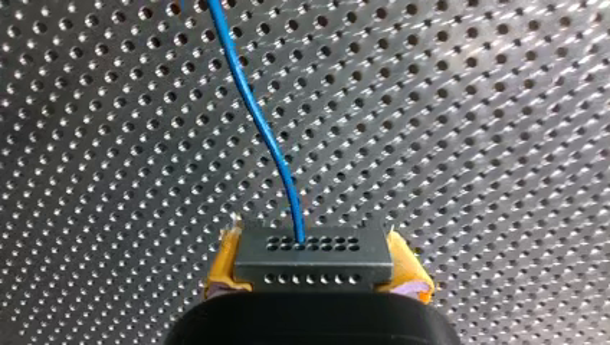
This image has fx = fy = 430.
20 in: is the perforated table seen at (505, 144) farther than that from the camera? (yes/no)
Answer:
No
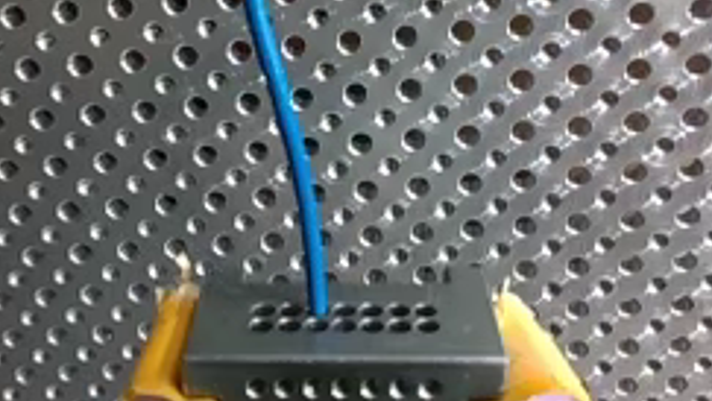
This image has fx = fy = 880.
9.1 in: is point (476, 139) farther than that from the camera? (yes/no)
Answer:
Yes
